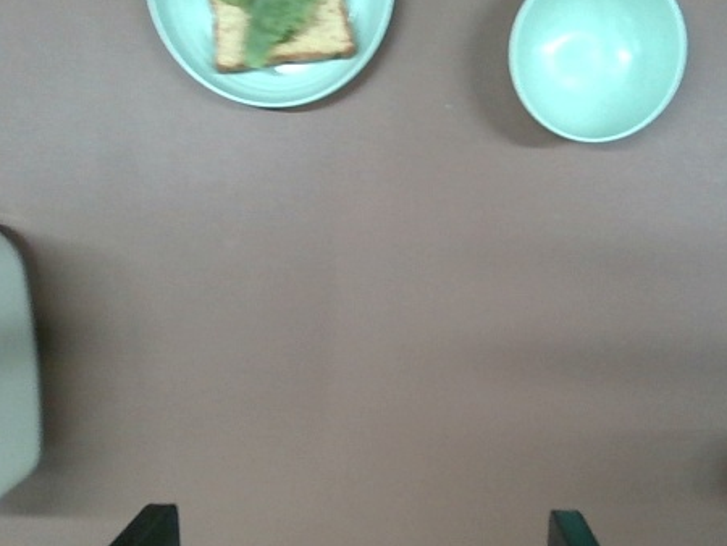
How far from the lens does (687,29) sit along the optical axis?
1.715ft

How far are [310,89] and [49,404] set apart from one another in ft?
1.268

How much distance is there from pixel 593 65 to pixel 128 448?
55.1 centimetres

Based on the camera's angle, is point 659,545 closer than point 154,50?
No

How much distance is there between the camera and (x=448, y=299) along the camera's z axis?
569 millimetres

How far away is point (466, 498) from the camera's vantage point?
59.7 centimetres

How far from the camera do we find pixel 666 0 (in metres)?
0.472

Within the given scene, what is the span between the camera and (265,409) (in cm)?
59.7

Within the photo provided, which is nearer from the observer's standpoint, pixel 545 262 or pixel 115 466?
pixel 545 262

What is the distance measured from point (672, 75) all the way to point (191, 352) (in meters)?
0.475

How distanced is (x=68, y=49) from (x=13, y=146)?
98mm

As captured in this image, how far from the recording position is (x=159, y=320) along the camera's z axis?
59.0 cm

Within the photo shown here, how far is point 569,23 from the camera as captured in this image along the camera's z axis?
51.6cm

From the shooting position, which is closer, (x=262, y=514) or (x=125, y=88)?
(x=125, y=88)

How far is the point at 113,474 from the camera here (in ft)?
2.023

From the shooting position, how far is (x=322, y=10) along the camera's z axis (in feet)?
1.697

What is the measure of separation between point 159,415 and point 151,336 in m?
0.078

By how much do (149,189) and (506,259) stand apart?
12.78 inches

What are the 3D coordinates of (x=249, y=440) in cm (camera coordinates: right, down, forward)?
(-10.9, 16.1, 60.2)

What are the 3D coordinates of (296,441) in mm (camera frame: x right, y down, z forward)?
(-64, 163, 599)

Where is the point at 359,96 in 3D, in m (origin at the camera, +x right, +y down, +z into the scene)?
(-0.003, -0.152, 0.549)
